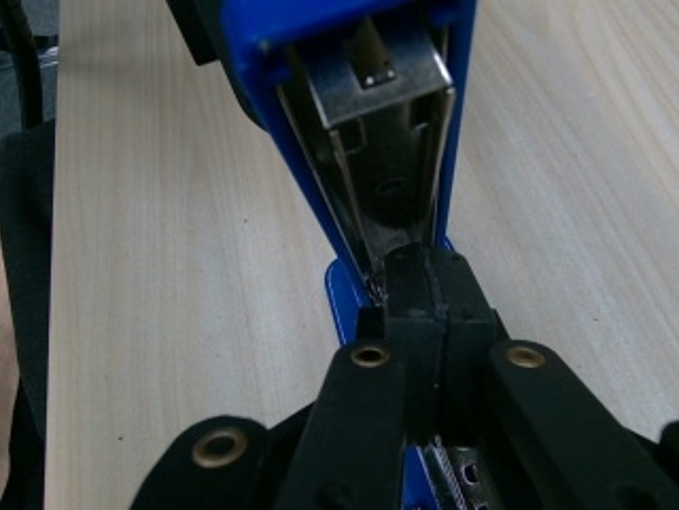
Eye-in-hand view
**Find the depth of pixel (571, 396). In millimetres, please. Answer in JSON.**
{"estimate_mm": 58}

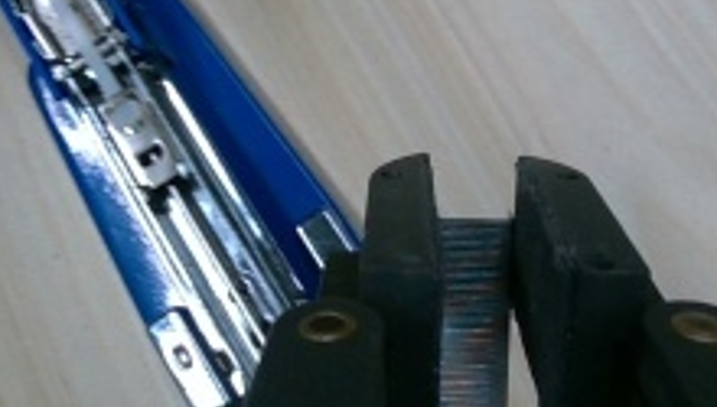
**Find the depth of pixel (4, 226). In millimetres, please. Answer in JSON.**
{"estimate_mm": 205}

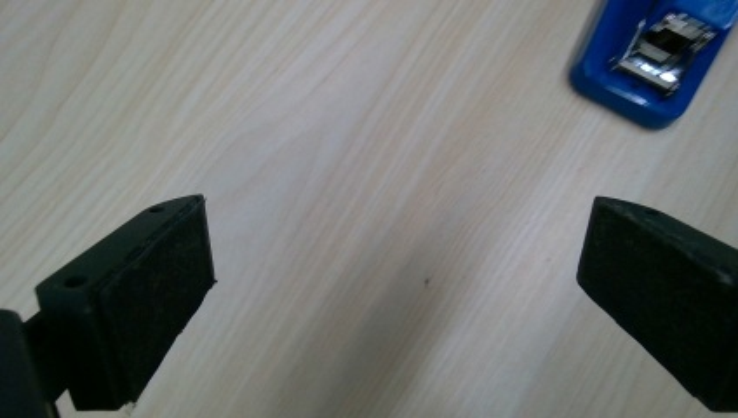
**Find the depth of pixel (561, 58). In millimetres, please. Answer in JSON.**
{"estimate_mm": 175}

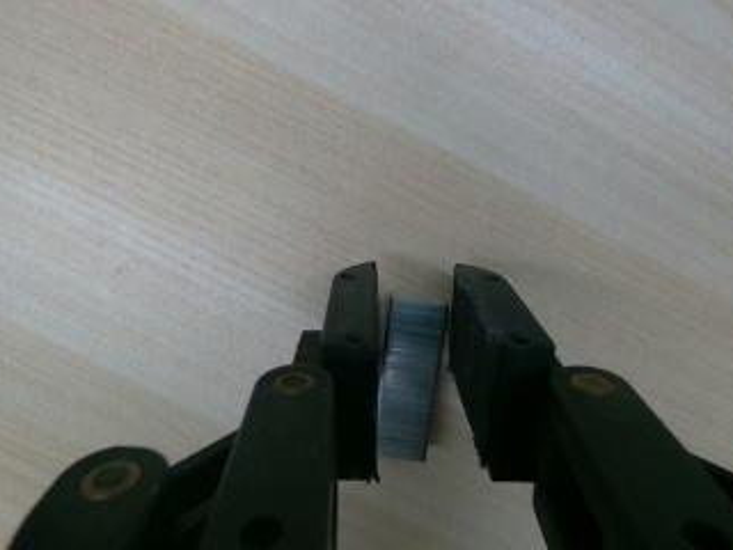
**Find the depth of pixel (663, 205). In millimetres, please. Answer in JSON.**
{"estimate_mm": 107}

